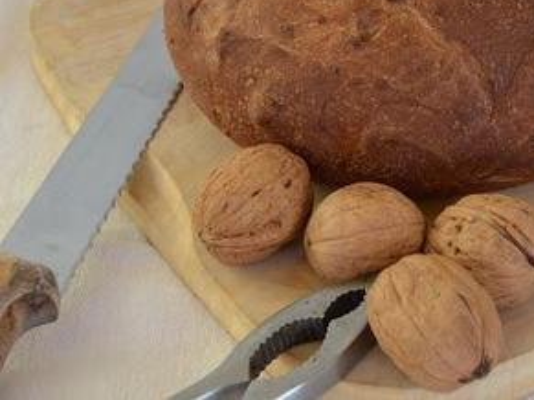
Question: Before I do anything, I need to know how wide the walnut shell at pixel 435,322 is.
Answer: 3.5 centimetres

